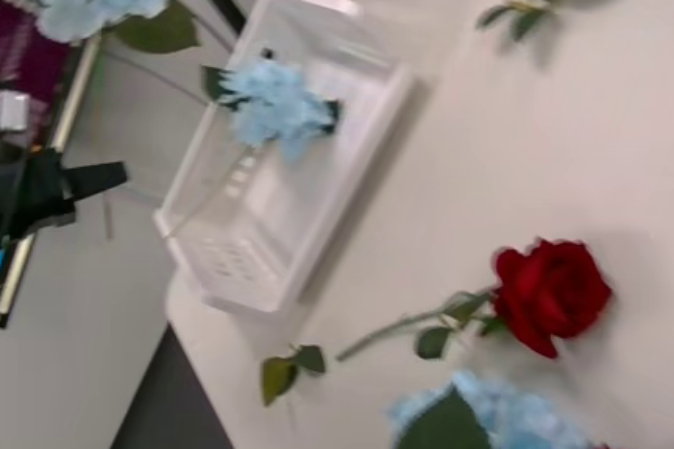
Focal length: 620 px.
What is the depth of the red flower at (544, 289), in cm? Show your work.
Physical size ≈ 7.8 cm
Endpoints: (505, 323), (589, 251)
Apparent size = √((589 - 505)² + (323 - 251)²) = 111 px
Depth = focal length × physical size / apparent size = 620 × 7.8 / 111 = 43.6 cm
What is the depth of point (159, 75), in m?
2.35
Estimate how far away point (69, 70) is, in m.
2.05
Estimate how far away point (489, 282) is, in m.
0.54
